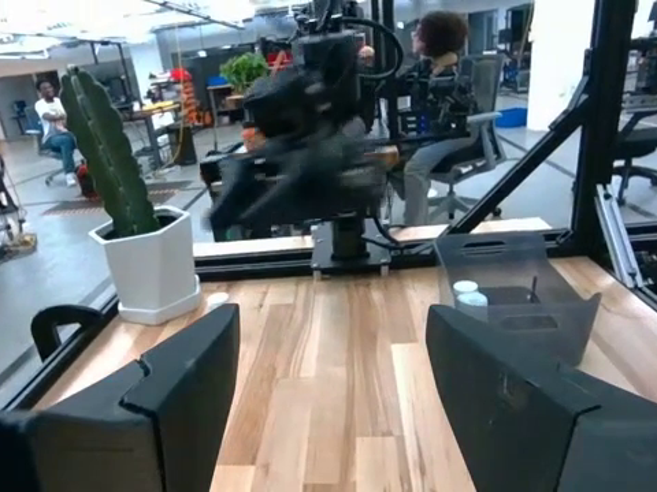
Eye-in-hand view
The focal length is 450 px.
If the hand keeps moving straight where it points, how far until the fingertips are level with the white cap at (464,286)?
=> About 35.3 cm
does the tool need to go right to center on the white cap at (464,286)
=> Yes
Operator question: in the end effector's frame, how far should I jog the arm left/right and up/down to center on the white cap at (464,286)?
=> 17.0 cm to the right, 15.1 cm down
